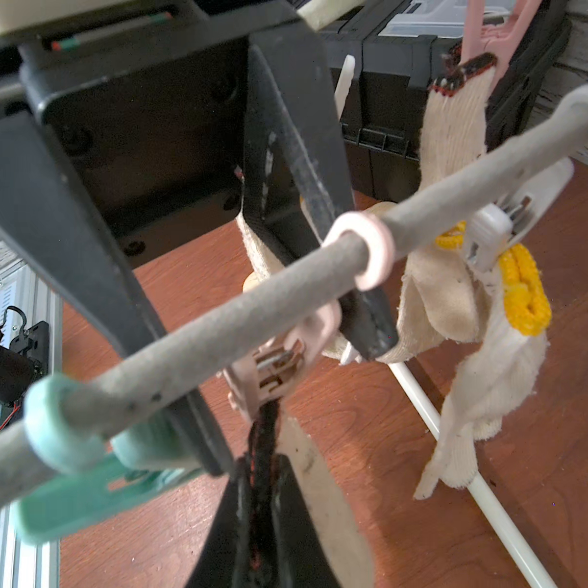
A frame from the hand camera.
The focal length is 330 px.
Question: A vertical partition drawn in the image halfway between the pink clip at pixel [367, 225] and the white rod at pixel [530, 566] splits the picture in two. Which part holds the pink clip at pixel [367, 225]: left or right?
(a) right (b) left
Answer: b

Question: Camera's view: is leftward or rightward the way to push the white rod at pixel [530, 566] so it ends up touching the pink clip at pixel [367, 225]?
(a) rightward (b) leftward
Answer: b

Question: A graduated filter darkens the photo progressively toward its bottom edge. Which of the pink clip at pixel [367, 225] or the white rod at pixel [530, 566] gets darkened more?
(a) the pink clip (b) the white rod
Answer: b

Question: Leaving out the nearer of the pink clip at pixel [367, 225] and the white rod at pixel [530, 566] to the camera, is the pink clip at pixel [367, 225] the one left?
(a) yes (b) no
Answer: b

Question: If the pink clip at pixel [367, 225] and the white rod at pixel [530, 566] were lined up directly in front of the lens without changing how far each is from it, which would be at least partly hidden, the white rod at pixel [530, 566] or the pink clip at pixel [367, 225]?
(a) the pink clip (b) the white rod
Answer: b

